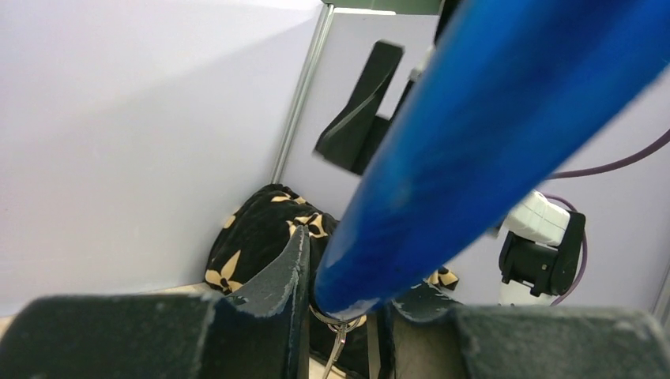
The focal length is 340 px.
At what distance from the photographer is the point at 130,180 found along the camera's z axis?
747 mm

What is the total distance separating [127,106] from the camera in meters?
0.699

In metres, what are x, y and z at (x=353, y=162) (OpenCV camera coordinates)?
(0.009, -0.020, 0.248)

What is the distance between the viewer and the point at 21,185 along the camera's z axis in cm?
58.8

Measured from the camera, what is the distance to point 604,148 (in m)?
0.750

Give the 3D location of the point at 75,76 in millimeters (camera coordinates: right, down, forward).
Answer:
(-478, -205, 608)

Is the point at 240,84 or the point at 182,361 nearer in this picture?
the point at 182,361

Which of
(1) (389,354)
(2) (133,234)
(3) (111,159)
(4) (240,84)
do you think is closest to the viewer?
(1) (389,354)

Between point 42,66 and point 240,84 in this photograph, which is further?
point 240,84

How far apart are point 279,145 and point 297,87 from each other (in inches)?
7.93

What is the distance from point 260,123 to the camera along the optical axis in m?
1.034

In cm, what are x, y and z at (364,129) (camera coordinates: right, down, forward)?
(1.7, -4.2, 24.3)

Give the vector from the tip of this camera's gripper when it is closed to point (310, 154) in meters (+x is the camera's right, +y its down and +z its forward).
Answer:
(-0.099, -0.134, 0.963)

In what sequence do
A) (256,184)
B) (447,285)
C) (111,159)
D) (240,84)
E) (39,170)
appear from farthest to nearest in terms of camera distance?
1. (256,184)
2. (240,84)
3. (447,285)
4. (111,159)
5. (39,170)

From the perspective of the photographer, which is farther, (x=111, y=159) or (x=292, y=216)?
(x=292, y=216)

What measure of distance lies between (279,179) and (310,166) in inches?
4.94

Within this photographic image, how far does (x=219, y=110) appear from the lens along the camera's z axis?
893 mm

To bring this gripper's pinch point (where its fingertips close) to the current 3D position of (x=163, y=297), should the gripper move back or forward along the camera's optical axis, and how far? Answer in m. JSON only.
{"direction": "back", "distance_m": 0.115}

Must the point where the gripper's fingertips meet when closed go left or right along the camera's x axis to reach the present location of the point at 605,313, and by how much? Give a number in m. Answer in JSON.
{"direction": "right", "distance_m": 0.026}

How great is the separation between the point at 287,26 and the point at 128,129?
1.814 feet

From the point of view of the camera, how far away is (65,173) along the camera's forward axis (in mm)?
638

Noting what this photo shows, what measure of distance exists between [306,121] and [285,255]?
1.050 meters

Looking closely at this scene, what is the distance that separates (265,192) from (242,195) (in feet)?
0.238

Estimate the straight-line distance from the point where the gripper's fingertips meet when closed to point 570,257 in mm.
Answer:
486

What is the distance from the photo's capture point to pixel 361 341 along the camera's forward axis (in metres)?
0.743

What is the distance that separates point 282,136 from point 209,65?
1.167 ft

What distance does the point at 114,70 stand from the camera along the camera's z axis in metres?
0.658
